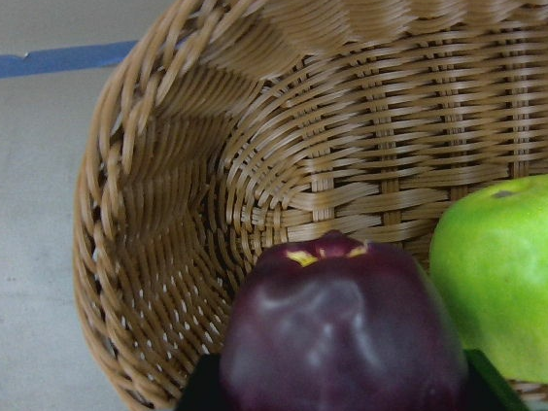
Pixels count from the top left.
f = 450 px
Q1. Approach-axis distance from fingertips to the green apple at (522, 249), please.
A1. 15 mm.

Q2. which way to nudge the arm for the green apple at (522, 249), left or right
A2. Right.

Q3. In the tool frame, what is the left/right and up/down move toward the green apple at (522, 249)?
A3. Right by 70 mm, up by 40 mm.

